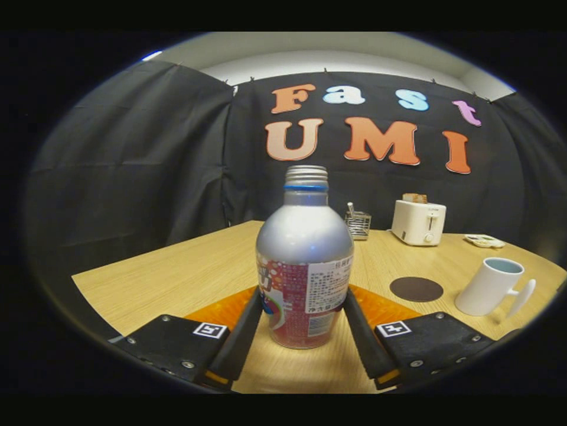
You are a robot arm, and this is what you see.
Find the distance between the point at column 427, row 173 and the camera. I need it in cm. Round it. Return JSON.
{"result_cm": 76}

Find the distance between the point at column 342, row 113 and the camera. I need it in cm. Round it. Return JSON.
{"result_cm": 91}

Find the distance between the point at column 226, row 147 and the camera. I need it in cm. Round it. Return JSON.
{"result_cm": 120}

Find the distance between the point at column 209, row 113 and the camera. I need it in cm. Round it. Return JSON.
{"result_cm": 108}

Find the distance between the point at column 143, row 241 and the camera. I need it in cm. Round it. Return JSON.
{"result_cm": 81}

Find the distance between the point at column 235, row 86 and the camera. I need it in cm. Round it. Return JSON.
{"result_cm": 119}

